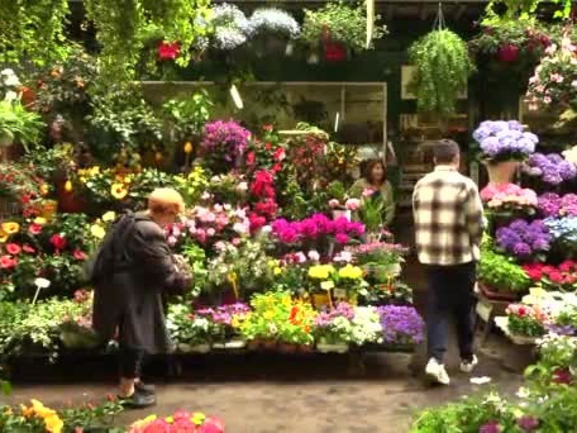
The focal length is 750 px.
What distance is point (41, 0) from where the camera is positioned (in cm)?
280

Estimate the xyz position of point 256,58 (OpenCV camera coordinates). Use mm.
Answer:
(-347, -1702, 8145)

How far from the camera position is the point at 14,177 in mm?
6190

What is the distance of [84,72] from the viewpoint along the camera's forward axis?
673 cm

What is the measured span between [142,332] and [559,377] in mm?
2790

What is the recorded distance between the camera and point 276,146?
697 cm

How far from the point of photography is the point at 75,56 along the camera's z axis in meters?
6.71

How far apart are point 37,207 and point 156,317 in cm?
203

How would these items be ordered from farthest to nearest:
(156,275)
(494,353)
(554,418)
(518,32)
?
1. (518,32)
2. (494,353)
3. (156,275)
4. (554,418)

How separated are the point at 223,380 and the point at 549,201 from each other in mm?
3340

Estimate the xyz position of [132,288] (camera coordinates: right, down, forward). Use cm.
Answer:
(-100, 46, 485)

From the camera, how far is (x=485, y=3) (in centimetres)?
789

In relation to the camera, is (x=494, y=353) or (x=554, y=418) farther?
(x=494, y=353)

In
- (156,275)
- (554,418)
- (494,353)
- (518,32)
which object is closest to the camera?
(554,418)

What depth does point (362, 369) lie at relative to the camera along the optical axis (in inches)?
223

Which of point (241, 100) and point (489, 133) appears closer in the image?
point (489, 133)

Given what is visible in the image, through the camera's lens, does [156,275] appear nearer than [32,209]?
Yes

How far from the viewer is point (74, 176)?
6.67m

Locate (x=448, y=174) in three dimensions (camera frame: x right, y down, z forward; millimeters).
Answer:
(1125, -298, 5231)

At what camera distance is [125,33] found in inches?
117

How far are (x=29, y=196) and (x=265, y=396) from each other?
2.77 meters

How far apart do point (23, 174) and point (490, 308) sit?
4.01 meters

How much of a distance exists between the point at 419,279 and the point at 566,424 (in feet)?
20.8
